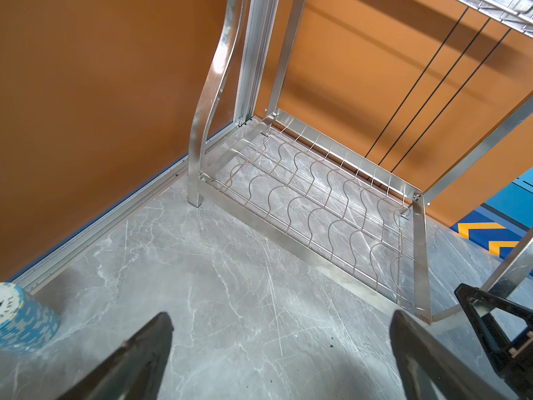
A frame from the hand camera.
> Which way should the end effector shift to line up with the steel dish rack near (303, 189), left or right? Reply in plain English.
In this image, the steel dish rack near (303, 189) sits on the gripper's right.
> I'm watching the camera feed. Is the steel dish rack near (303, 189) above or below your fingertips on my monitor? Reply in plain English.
The steel dish rack near (303, 189) appears above the fingertips in the image.
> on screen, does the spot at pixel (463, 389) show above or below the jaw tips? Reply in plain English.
In the frame, the spot at pixel (463, 389) is below the jaw tips.
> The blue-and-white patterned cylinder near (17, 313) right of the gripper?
No
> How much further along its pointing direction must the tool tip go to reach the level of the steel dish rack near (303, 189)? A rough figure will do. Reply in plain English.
The fingertips would draw even with the steel dish rack near (303, 189) after a forward move of 37 centimetres.
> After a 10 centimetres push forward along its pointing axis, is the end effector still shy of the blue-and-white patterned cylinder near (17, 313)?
No
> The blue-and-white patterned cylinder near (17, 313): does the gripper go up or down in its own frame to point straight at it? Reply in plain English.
For pointing at the blue-and-white patterned cylinder near (17, 313), the required vertical shift in the gripper's own frame is down.
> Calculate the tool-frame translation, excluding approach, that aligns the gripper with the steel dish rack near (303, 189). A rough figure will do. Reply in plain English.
Aligning the claw with the steel dish rack near (303, 189) in the gripper's own frame takes 5 centimetres right and 11 centimetres down.
